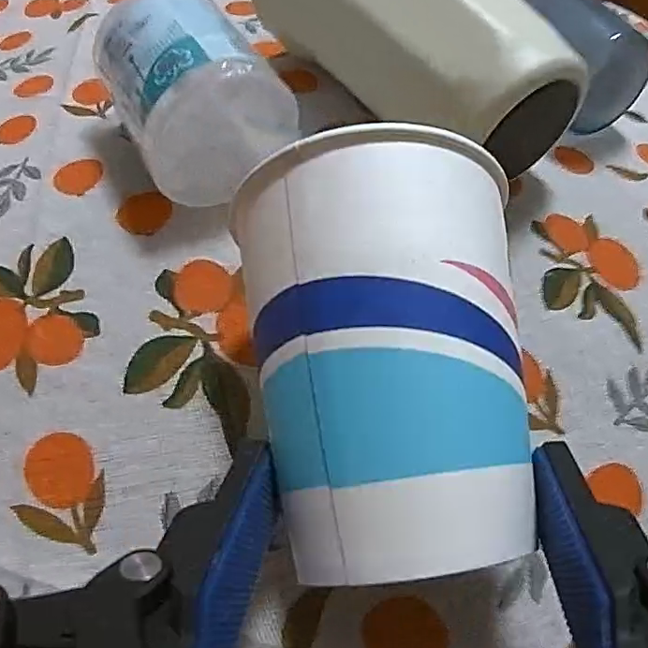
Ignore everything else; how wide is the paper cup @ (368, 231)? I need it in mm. Looks like 51 mm.
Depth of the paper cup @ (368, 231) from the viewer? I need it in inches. Estimated at 4.2 in.
